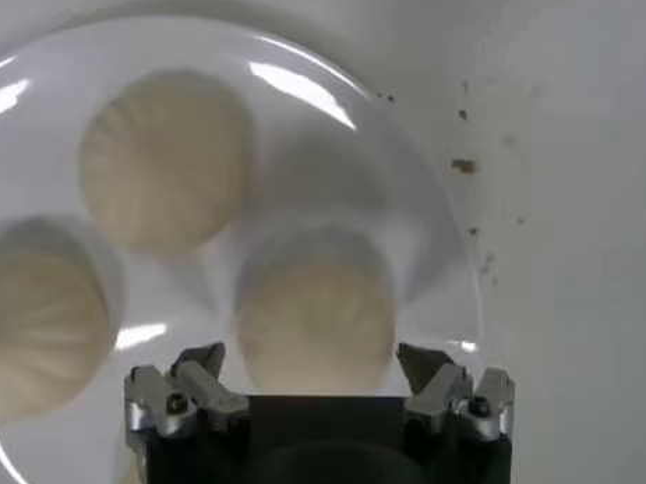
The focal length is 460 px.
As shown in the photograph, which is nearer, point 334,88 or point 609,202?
point 334,88

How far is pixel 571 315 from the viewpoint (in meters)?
0.282

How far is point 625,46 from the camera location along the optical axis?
28.2 centimetres

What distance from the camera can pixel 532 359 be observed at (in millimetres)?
278

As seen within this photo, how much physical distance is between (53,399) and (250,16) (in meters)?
0.224

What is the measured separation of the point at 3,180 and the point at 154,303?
0.313 feet

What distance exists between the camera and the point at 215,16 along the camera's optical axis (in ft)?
0.776

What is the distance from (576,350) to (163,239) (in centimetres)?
24.9

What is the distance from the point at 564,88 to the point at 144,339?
0.277m

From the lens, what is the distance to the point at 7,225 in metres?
0.217

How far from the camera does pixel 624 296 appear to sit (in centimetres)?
28.9

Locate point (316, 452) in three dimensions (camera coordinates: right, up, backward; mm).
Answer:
(-2, -61, -131)

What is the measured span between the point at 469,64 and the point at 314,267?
0.145 m

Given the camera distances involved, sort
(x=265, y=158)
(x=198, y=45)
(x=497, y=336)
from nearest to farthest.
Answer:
(x=198, y=45), (x=265, y=158), (x=497, y=336)

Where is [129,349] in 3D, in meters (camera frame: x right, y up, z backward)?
(-0.102, -0.056, -0.232)

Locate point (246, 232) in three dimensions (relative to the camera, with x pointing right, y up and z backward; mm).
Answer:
(-41, 5, -241)

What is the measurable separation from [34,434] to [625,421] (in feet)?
1.124

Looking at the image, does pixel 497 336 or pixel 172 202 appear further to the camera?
pixel 497 336

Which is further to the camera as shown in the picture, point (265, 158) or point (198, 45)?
point (265, 158)

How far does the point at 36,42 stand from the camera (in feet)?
0.671

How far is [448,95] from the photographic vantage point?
10.35 inches

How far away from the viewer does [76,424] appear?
22.8cm

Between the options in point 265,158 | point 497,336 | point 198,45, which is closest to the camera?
point 198,45
